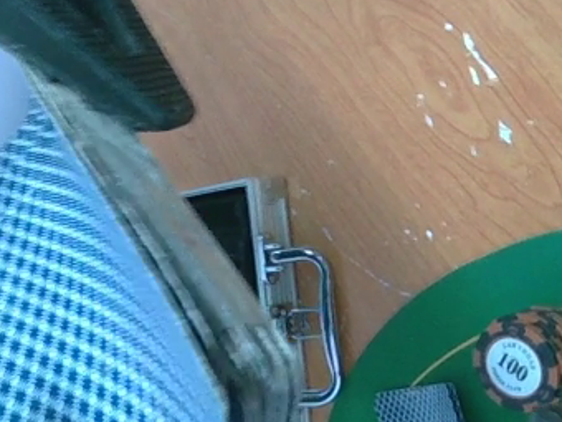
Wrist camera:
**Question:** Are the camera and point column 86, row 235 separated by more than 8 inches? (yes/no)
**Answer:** no

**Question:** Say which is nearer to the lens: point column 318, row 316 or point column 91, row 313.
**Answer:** point column 91, row 313

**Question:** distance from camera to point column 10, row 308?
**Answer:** around 4.3 inches

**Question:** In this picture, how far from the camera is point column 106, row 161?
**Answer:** around 3.8 inches

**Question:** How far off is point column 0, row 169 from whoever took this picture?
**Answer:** around 4.7 inches

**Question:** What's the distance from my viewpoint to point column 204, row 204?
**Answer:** around 18.9 inches

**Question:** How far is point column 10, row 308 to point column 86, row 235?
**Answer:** around 0.8 inches

